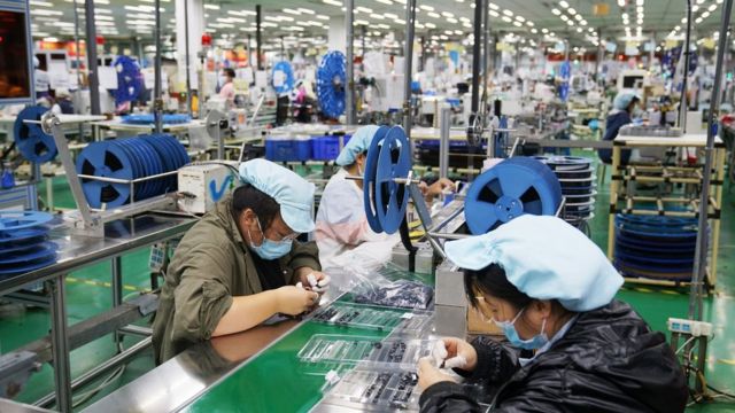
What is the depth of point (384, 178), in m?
2.184
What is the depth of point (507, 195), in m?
2.145
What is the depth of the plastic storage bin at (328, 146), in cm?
610.2
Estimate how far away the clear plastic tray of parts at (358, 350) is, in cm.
188.7
